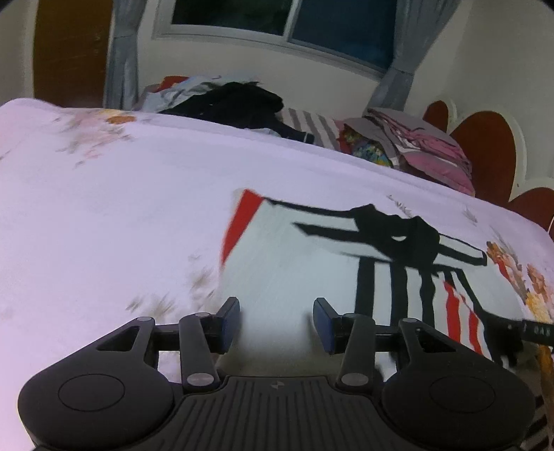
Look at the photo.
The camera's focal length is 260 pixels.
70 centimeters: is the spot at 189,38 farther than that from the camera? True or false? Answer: true
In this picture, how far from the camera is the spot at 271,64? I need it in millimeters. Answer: The depth is 1513 millimeters.
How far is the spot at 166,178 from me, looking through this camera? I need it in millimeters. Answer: 311 millimeters or so.
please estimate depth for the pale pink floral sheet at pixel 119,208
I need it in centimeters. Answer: 25.5 centimeters.
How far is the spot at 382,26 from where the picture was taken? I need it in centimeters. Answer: 135.0 centimeters from the camera.
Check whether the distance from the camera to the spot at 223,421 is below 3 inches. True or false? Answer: true
